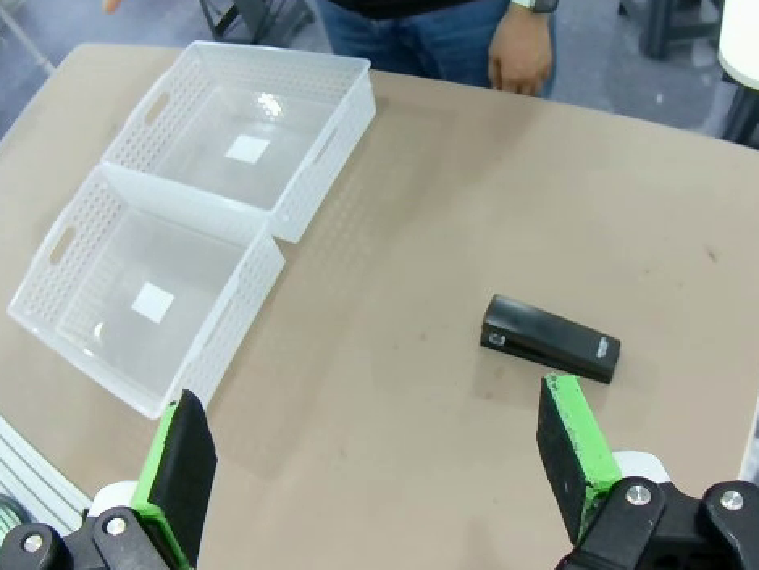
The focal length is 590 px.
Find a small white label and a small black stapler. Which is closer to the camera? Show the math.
Small white label: at (152, 302), depth ≈ 59.9 cm
Small black stapler: at (519, 328), depth ≈ 45.7 cm
Comparison: 45.7 < 59.9
Answer: small black stapler
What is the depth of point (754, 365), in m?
0.449
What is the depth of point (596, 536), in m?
0.090
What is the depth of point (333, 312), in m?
0.554
